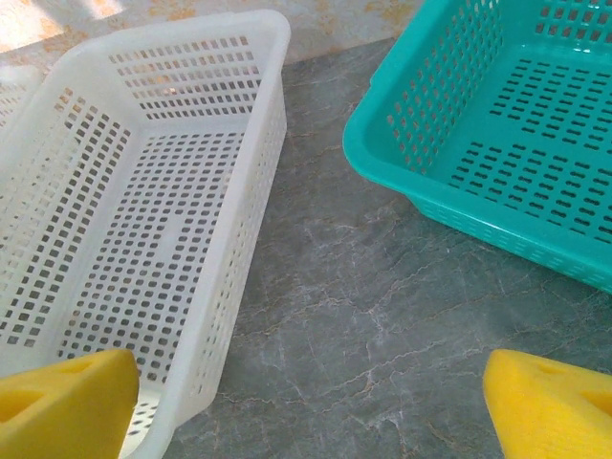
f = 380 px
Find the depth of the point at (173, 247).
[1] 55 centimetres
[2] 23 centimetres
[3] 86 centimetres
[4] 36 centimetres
[4]
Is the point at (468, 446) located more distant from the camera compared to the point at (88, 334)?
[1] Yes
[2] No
[2]
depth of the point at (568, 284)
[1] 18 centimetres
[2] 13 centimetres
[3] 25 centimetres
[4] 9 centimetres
[3]
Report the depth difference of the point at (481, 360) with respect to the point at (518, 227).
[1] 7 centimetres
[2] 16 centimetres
[1]
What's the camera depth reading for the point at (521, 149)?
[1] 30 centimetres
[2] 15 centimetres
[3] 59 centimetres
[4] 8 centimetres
[1]
